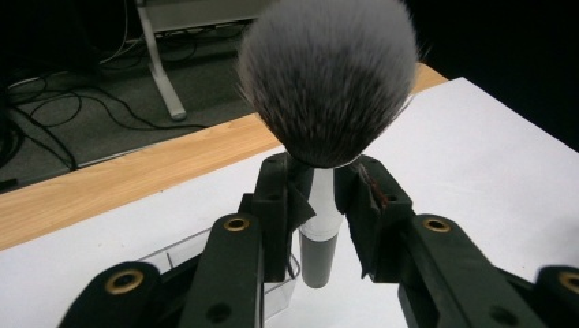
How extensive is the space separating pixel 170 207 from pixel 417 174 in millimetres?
333

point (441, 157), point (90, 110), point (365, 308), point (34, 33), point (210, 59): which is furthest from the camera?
point (210, 59)

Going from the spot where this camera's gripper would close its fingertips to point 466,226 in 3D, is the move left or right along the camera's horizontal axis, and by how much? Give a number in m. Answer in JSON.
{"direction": "right", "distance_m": 0.213}

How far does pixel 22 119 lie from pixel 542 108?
1938 millimetres

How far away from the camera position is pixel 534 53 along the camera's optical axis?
0.752 metres

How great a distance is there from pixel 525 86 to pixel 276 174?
3.135 ft

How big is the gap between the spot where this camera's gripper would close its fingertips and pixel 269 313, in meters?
0.210

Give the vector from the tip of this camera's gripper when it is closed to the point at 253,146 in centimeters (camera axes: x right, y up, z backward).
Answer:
(-6.6, 3.4, -34.0)

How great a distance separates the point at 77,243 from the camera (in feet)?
1.022

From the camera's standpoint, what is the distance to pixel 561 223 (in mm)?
388

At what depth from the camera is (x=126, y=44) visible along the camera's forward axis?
1762mm

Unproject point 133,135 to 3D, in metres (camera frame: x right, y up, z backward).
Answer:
(-0.705, 0.127, -1.327)

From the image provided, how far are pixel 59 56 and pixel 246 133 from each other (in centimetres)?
132.5

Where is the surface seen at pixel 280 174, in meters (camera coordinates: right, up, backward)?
(-0.003, -0.003, -0.091)

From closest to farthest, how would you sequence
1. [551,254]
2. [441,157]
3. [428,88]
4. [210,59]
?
[551,254], [441,157], [428,88], [210,59]

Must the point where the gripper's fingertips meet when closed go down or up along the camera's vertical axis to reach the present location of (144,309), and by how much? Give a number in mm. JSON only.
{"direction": "down", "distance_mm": 18}

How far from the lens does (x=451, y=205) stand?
1.283ft

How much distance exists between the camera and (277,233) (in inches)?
3.03

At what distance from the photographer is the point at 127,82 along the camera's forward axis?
1569 millimetres

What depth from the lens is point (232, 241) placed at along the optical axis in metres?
0.064

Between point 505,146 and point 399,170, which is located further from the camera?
point 505,146

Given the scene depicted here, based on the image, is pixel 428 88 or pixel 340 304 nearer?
pixel 340 304

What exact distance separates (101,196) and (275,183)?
0.375m

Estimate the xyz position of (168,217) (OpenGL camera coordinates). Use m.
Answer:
(-0.139, -0.061, -0.339)

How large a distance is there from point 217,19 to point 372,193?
172.5cm

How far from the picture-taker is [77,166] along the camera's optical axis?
119.2 cm

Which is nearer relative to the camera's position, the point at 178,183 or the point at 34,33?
the point at 178,183
